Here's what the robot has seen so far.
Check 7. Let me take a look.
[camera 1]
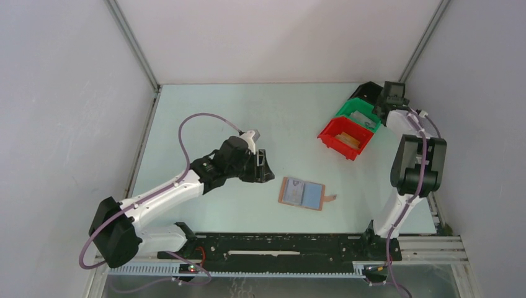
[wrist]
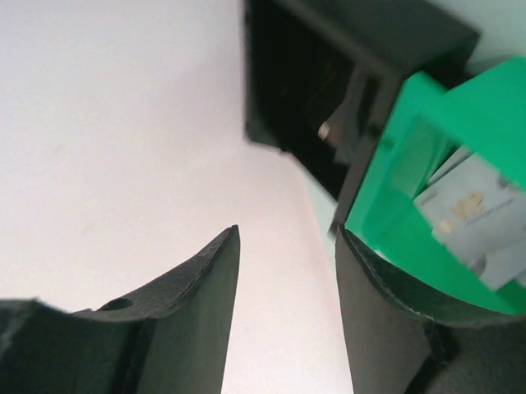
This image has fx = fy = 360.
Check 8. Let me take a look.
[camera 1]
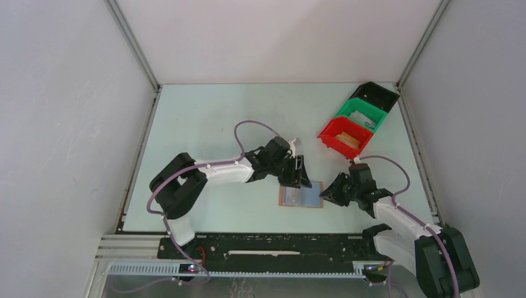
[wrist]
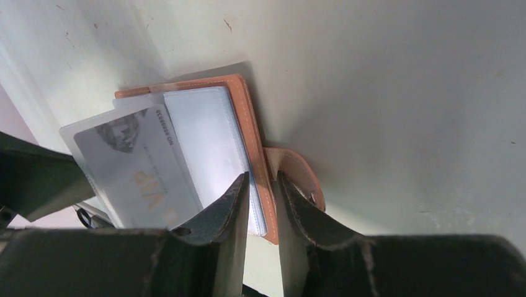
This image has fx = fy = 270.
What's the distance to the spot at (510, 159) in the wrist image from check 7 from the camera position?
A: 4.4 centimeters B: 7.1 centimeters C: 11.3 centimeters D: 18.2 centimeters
C
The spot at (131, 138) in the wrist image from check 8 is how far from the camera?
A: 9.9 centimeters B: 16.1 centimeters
B
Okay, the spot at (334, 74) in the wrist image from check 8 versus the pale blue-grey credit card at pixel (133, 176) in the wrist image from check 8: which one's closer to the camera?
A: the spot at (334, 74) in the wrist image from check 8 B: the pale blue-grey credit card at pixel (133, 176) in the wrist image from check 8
A
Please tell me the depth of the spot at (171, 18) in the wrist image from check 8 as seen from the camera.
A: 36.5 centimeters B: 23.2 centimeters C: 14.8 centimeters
C
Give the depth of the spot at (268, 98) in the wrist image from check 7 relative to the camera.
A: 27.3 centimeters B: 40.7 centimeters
A
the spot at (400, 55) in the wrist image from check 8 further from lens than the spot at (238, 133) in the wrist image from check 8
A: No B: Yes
A
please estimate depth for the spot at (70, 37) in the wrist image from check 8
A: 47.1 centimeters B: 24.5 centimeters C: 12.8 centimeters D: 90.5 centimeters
B
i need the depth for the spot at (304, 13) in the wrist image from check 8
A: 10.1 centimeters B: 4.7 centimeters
A
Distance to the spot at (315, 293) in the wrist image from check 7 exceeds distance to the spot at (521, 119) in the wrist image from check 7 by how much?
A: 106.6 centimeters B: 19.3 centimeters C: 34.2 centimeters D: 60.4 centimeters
C
